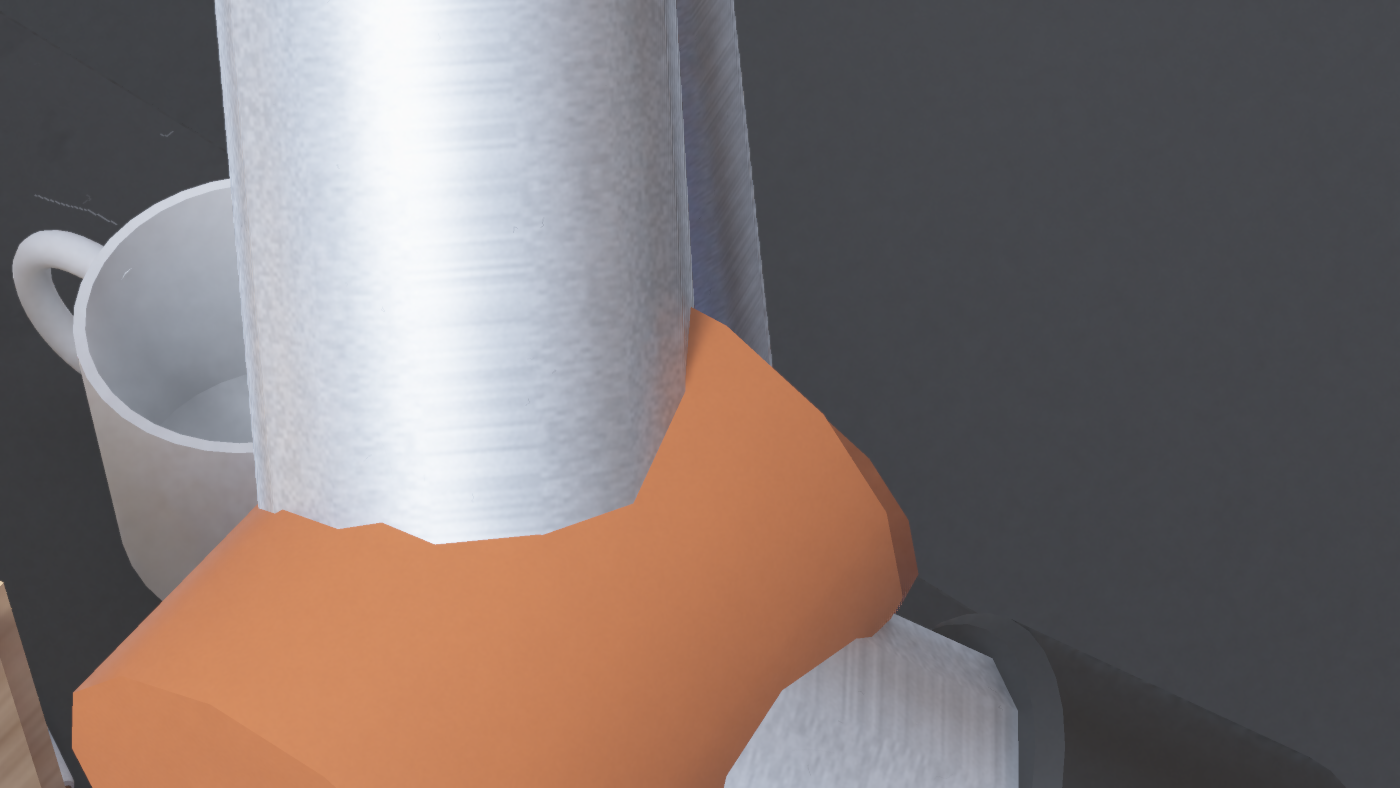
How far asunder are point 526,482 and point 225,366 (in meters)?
0.440

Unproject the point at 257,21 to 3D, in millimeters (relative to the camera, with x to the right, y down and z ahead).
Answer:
(-57, -48, 377)

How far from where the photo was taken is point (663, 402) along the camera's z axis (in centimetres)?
39.0

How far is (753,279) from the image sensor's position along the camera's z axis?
0.560m

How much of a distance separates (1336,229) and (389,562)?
1.412m

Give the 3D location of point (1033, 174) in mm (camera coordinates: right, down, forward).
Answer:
(200, -132, 1742)

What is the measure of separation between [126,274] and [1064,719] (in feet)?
1.288

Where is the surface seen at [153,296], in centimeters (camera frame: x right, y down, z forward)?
(-14.4, -2.6, 76.4)

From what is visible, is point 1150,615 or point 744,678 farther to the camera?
point 1150,615

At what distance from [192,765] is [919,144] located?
1.404 meters

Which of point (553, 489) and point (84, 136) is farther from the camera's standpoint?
point (84, 136)

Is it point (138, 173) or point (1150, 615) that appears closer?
point (138, 173)

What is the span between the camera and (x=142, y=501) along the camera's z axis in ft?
2.396

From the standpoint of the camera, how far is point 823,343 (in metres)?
1.659

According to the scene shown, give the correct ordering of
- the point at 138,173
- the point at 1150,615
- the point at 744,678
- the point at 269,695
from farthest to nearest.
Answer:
the point at 1150,615, the point at 138,173, the point at 744,678, the point at 269,695

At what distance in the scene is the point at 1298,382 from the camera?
164.7 centimetres

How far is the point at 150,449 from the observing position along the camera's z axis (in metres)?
0.706

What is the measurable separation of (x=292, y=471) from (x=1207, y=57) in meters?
1.482

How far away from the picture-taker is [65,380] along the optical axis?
812 millimetres

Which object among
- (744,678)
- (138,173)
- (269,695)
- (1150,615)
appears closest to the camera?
(269,695)

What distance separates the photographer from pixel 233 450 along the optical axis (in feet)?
2.290

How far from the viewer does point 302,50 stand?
0.371m
